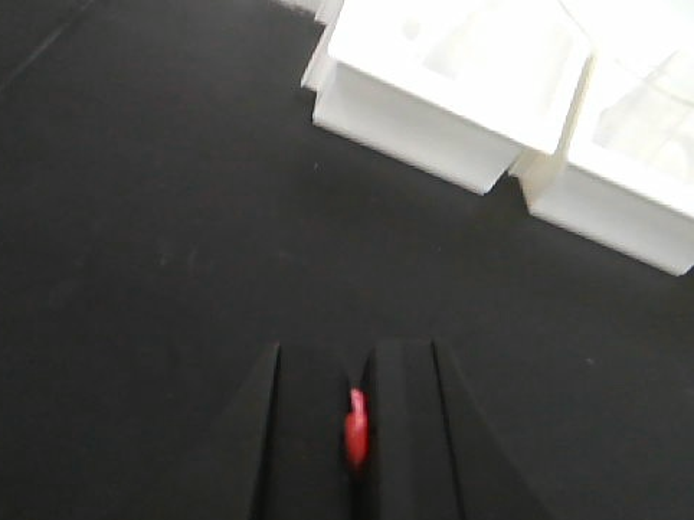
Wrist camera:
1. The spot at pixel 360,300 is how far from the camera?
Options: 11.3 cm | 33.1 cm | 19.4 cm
33.1 cm
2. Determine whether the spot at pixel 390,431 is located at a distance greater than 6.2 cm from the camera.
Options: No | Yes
Yes
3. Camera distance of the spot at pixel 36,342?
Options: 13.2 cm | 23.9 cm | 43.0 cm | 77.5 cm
23.9 cm
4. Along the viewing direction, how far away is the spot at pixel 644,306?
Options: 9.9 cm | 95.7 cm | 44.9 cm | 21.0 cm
44.9 cm
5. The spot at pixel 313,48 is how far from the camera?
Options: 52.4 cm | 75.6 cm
52.4 cm
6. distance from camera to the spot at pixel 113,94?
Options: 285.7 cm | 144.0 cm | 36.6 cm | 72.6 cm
36.6 cm
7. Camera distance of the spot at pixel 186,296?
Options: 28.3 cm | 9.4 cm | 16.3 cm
28.3 cm
